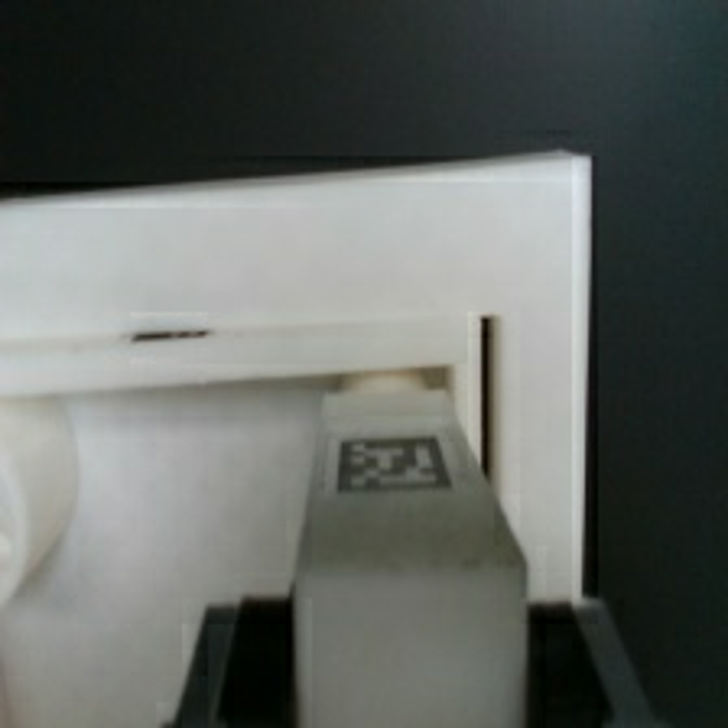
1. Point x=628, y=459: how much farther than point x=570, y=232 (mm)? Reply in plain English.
Estimated 34 millimetres.
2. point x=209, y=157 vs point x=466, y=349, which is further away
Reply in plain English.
Point x=209, y=157 lies farther out.
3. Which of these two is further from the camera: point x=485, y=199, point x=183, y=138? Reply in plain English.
Point x=183, y=138, by depth.
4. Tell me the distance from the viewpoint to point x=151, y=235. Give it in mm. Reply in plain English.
Point x=151, y=235 sits about 135 millimetres away.
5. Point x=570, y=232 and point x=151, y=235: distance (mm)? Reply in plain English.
About 106 millimetres, straight-line.
